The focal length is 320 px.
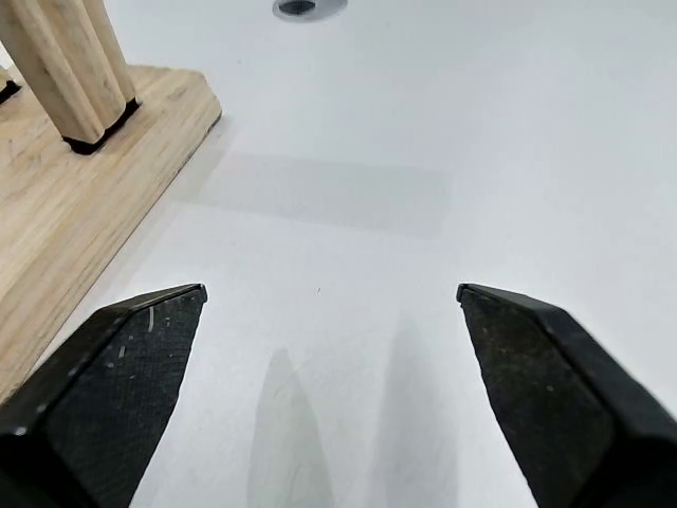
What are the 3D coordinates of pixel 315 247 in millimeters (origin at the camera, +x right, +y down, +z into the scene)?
(-9, -13, 151)

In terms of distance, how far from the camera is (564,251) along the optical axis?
139 millimetres

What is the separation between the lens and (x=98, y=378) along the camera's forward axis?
2.30 inches

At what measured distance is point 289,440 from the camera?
0.375 feet

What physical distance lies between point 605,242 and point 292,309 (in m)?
0.139

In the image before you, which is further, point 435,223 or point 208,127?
point 208,127

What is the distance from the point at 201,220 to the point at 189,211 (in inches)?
0.41

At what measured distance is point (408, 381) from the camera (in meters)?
0.119

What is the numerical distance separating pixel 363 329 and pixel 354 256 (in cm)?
3.5

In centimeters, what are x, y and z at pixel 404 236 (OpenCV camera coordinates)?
(3.3, -1.8, 14.9)

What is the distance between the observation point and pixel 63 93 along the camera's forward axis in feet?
0.512

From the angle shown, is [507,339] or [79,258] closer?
[507,339]

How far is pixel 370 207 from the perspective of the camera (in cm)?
16.0

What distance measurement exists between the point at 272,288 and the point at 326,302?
1.00 inches

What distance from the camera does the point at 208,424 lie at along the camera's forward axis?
11.8 cm

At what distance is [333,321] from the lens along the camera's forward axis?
0.133 m

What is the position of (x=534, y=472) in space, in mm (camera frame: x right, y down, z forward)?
(41, 40, 66)

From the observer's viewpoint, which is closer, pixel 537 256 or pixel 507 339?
pixel 507 339

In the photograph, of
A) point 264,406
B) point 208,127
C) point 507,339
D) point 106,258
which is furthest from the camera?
point 208,127

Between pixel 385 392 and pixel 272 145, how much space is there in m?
0.150

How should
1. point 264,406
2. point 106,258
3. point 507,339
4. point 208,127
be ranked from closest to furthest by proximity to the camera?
point 507,339 → point 264,406 → point 106,258 → point 208,127

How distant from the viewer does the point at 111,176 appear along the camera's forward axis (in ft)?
0.532

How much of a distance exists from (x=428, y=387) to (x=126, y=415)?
94 mm
